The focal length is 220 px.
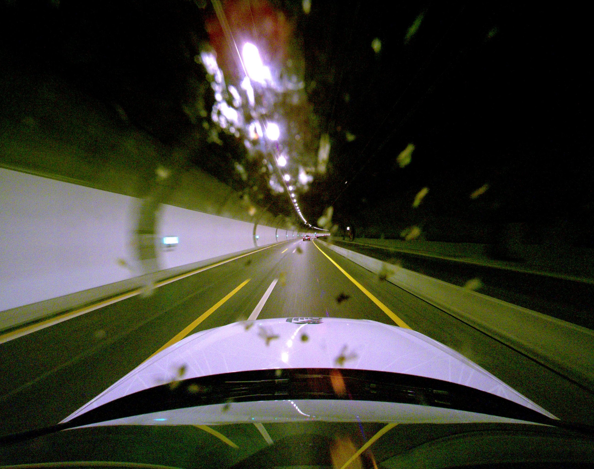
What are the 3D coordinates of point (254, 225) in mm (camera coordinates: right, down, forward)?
(-5988, -1020, 28746)

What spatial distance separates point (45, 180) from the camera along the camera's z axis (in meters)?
5.52

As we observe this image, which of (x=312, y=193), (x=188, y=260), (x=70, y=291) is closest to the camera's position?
(x=70, y=291)

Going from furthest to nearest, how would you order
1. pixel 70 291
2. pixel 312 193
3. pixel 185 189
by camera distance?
pixel 312 193, pixel 185 189, pixel 70 291

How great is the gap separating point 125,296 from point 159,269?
4.30 metres

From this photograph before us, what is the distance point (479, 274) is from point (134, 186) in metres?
12.9

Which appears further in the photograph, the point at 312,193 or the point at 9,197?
the point at 312,193

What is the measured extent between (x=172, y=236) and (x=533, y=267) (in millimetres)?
15943

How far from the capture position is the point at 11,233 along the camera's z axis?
503 centimetres

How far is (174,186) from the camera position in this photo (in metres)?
10.3

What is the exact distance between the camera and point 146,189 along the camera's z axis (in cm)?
877

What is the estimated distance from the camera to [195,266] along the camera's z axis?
1082cm

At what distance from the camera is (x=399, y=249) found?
20291mm

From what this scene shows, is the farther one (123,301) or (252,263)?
(252,263)

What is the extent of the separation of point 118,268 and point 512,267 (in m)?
15.2

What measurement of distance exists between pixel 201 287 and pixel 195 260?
7.25 meters

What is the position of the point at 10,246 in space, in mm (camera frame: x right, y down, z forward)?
(-6533, 298, 4994)

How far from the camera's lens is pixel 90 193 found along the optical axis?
22.0 ft

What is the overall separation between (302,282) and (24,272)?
6.82 metres

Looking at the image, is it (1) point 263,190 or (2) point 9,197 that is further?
(1) point 263,190

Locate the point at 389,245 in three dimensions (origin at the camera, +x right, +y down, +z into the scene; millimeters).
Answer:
(10240, 1429, 25792)

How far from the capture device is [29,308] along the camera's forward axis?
4.76 metres

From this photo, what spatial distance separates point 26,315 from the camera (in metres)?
4.32
